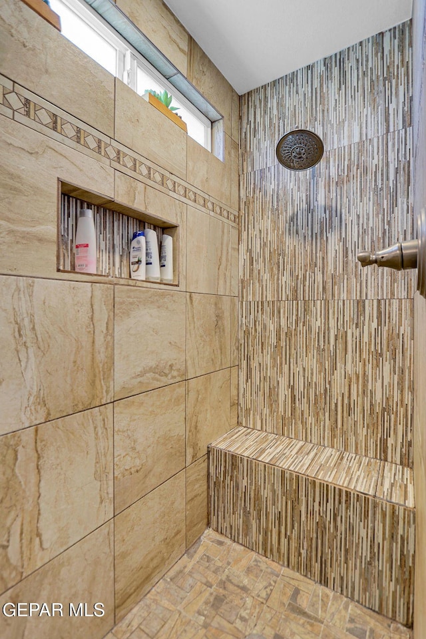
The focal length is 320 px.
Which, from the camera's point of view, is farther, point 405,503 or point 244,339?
point 244,339

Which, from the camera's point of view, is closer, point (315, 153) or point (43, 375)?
point (43, 375)

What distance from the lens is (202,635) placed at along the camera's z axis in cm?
105

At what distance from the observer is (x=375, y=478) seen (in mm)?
1269

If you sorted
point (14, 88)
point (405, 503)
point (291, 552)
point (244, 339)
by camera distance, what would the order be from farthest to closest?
point (244, 339), point (291, 552), point (405, 503), point (14, 88)

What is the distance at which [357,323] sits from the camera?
1.45 m

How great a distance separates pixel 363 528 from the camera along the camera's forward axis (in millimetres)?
1174

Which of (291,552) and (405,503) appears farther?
(291,552)

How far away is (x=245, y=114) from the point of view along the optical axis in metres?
1.77

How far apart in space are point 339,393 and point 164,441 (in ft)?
2.73

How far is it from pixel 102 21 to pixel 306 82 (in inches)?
38.3

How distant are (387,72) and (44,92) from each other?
1.40 meters

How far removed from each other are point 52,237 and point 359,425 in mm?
1444

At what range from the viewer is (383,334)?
4.56ft

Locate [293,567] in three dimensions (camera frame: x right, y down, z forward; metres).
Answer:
(0.34, 1.03, 1.31)

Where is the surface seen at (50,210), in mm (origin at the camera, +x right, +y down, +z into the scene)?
(-459, -308, 894)

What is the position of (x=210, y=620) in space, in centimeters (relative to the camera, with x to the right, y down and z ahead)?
(-1, 105, 110)

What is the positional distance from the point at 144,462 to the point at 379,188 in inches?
59.5

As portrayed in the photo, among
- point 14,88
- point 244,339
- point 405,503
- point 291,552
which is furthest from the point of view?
point 244,339

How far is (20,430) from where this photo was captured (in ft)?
2.72

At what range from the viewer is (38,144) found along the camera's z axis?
2.83ft

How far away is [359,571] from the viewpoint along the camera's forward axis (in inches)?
46.4

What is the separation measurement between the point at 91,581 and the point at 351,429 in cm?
117
